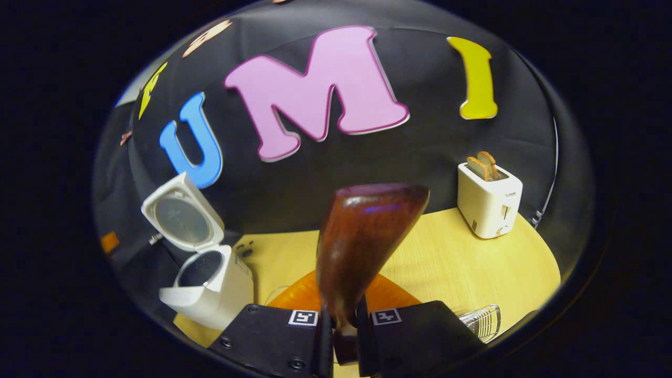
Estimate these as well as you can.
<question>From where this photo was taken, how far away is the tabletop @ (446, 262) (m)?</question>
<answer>0.303 metres.</answer>
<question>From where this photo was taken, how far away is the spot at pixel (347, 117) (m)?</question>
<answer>0.317 metres.</answer>
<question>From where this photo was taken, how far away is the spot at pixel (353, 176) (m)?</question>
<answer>0.429 metres.</answer>
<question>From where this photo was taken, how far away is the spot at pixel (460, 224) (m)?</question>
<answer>0.392 metres.</answer>
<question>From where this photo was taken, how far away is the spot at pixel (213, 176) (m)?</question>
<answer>0.419 metres.</answer>
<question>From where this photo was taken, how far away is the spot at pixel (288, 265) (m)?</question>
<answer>0.473 metres.</answer>
